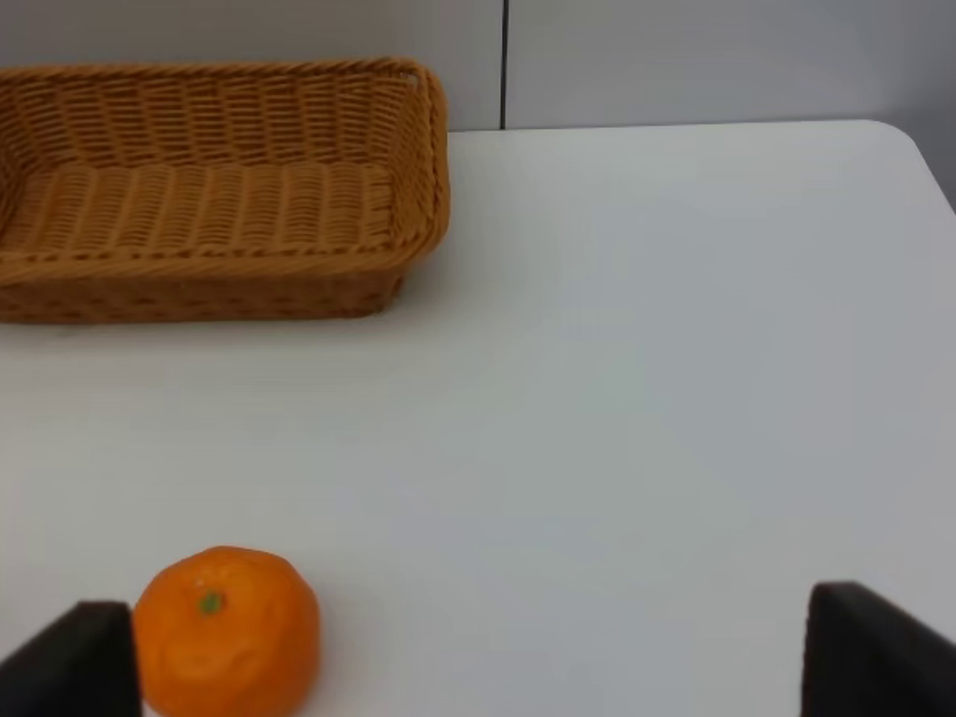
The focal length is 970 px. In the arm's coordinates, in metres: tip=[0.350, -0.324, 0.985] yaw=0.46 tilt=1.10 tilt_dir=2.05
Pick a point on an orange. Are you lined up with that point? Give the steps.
Orange: pixel (226, 641)
Spot straight below the gripper: below the picture
Gap right in the picture ≈ -0.089 m
Gap up in the picture ≈ 0.110 m
Picture right, in the arm's axes = (cos(yaw), sin(yaw)) = (cos(0.46), sin(0.46)) = (0.896, 0.444)
Picture up, in the arm's axes = (-sin(yaw), cos(yaw)) = (-0.444, 0.896)
Move = gap right × picture right + gap up × picture up = -0.089 × (0.896, 0.444) + 0.110 × (-0.444, 0.896) = (-0.129, 0.059) m
Goal = tip + move = (0.350, -0.324) + (-0.129, 0.059) = (0.221, -0.265) m
Length of the move = √((-0.129)² + 0.059²) = 0.142 m
Lined up (within 0.02 m)? 0.142 ≥ 0.02, so no
